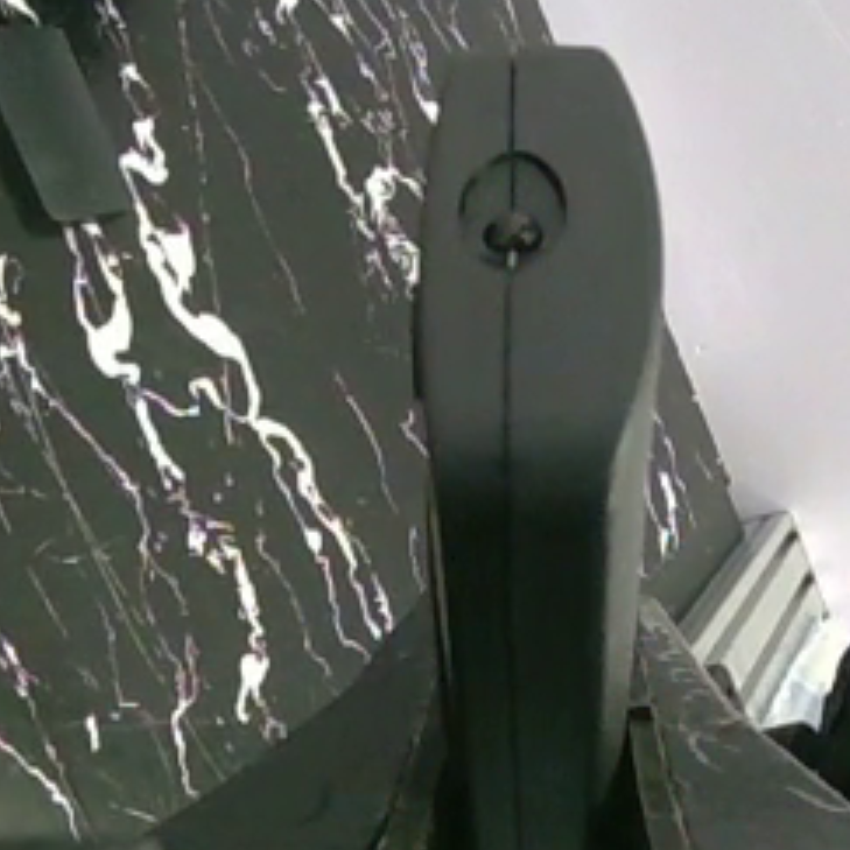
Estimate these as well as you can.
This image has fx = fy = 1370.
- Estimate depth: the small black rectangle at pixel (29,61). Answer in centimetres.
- 38.3 cm
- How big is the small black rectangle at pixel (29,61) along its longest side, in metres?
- 0.058 m
